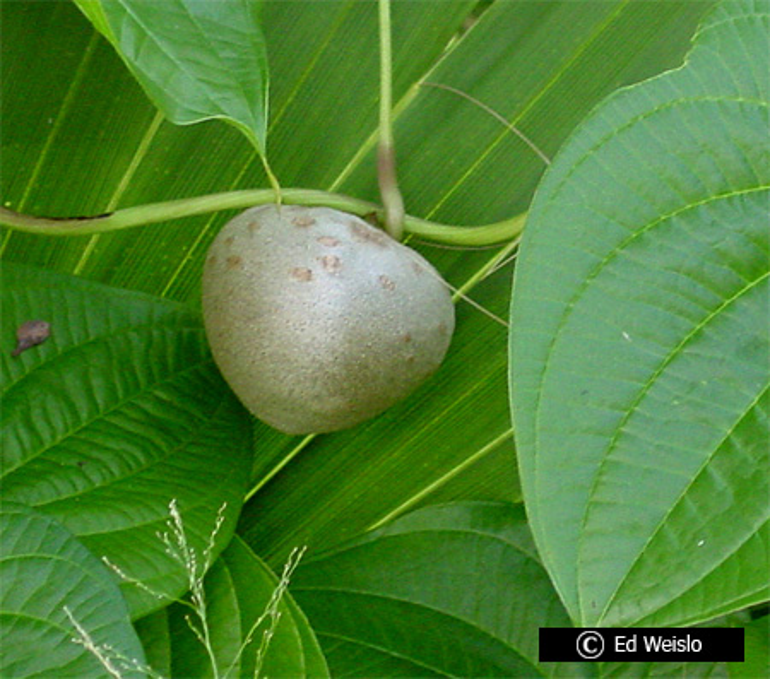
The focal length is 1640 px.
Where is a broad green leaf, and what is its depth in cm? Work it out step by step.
Location: (435, 596)
Edges: (298, 602), (555, 592)
Apparent size = √((555 - 298)² + (602 - 592)²) = 257 px
Physical size ≈ 6.9 cm
Distance from the camera = focal length · physical size / apparent size = 1640 · 6.9 / 257 = 44.0 cm
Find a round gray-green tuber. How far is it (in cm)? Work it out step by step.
Location: (320, 317)
Edges: (204, 272), (440, 361)
Apparent size = √((440 - 204)² + (361 - 272)²) = 252 px
Physical size ≈ 5.9 cm
Distance from the camera = focal length · physical size / apparent size = 1640 · 5.9 / 252 = 38.4 cm
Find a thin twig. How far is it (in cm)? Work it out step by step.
Location: (493, 115)
Edges: (423, 81), (550, 159)
Apparent size = √((550 - 423)² + (159 - 81)²) = 149 px
Physical size ≈ 4.0 cm
Distance from the camera = focal length · physical size / apparent size = 1640 · 4.0 / 149 = 44.0 cm
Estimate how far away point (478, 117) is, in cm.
45.5
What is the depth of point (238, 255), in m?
0.390
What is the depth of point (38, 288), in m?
0.427
